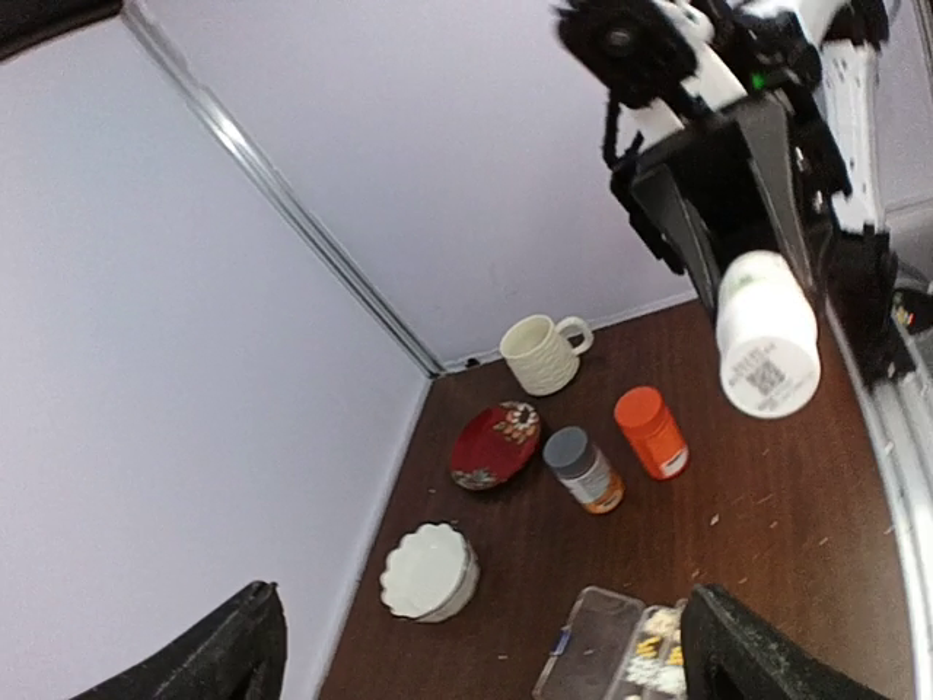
Would the red lid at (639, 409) mostly fit inside a crop of the image's right half?
yes
Looking at a transparency of this image from its reverse side, is the red lid to the right or left?
left
Is the white bottle at (766, 324) farther from the left or right edge of the photo?
left
Would the grey cap at (569, 451) take up less of the picture if it were relocated to the white bottle at (766, 324)'s position?
no
A robot must accept the correct claim about distance to the camera. Which does it accept: the red lid is nearer or the white bottle at (766, 324) is nearer?
the white bottle is nearer
